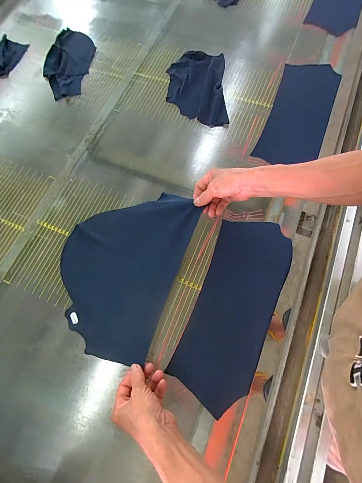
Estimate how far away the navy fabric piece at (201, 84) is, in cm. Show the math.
Edges: (201, 51), (201, 123)
True span ≈ 19.8 cm
Span in pixels = 123 − 51 = 72 px
Focal length ≈ 240 px
Distance = focal length × true span / span in pixels = 240 × 19.8 / 72 = 66.0 cm
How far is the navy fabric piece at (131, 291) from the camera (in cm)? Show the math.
Edges: (163, 196), (100, 358)
True span ≈ 35.6 cm
Span in pixels = √((163 − 100)² + (358 − 196)²) = 174 px
Distance = focal length × true span / span in pixels = 240 × 35.6 / 174 = 49.1 cm
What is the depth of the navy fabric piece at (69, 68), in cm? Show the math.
Edges: (80, 32), (55, 100)
True span ≈ 21.6 cm
Span in pixels = √((80 − 55)² + (100 − 32)²) = 72 px
Distance = focal length × true span / span in pixels = 240 × 21.6 / 72 = 72.0 cm
